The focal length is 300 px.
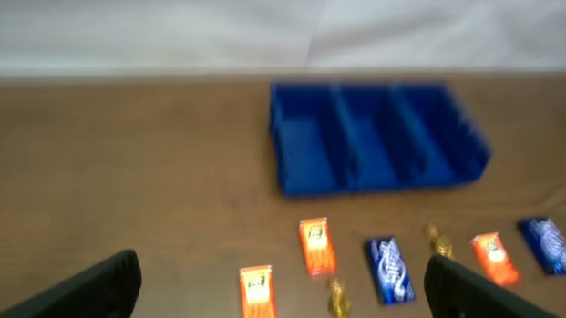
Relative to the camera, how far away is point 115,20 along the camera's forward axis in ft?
1.46

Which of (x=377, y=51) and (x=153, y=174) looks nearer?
(x=153, y=174)

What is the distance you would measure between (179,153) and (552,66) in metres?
0.87

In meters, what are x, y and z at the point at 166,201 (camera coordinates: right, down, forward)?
(-0.156, 0.057, 0.389)

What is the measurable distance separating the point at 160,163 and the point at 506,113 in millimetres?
666

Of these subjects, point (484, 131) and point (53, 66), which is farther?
point (484, 131)

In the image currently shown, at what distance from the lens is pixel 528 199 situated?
48.2 centimetres

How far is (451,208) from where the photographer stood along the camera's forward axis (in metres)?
0.45

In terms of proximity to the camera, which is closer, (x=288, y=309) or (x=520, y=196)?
(x=288, y=309)

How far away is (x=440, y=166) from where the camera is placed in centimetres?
48.5

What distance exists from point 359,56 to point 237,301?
1.580 feet

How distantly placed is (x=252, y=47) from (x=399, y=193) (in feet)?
1.14

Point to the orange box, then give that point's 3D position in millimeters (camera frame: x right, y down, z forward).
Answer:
(256, 292), at (-30, 154, 336)

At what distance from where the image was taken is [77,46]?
1.539 feet

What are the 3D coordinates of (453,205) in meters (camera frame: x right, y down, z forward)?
(0.259, 0.071, 0.453)

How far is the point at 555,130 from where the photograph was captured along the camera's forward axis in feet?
1.96

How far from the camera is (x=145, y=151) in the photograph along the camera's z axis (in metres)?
0.43

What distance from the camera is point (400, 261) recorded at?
363 millimetres
